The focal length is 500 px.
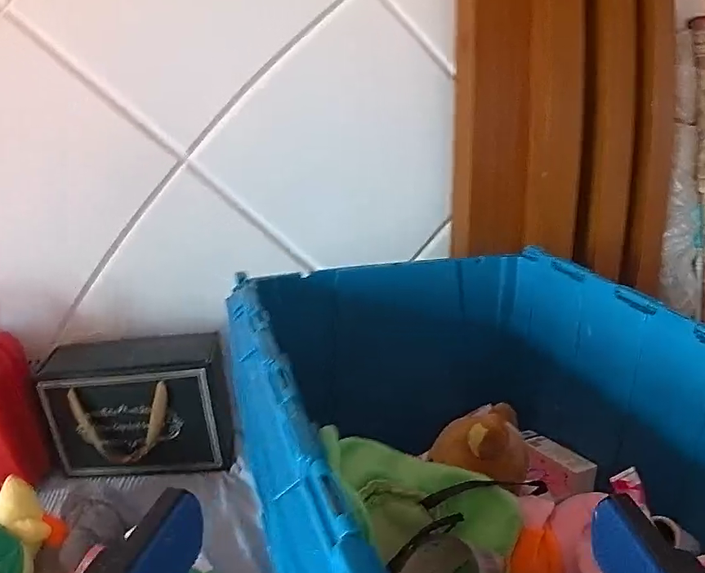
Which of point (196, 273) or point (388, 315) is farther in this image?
point (196, 273)

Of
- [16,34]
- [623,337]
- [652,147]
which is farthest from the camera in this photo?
[652,147]

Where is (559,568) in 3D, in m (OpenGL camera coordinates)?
(0.154, -0.209, -0.310)

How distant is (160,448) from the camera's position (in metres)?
0.653

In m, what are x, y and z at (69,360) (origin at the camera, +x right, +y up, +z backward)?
(-0.420, -0.095, -0.653)

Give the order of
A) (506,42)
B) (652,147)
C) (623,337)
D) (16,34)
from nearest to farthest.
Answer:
1. (623,337)
2. (16,34)
3. (506,42)
4. (652,147)

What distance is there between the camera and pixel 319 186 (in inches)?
32.16

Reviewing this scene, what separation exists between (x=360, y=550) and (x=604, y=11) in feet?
3.084

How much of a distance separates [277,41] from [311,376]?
518 mm

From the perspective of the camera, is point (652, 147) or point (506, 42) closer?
point (506, 42)

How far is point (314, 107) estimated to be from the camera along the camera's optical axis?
77.6cm

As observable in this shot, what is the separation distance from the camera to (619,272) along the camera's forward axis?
3.058 ft

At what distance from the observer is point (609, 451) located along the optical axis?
0.501 m

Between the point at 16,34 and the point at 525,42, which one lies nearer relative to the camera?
the point at 16,34

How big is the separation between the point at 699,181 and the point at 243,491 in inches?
44.52

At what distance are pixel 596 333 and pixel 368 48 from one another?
57.5 cm

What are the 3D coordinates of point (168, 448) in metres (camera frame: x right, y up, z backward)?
(-0.266, -0.222, -0.656)

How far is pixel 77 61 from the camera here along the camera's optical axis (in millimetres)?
626

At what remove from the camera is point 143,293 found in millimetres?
759

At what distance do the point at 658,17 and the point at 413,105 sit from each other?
55.0 centimetres

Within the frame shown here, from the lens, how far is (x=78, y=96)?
64.3 cm

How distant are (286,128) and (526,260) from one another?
1.376 ft

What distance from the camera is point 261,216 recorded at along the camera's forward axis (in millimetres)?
797
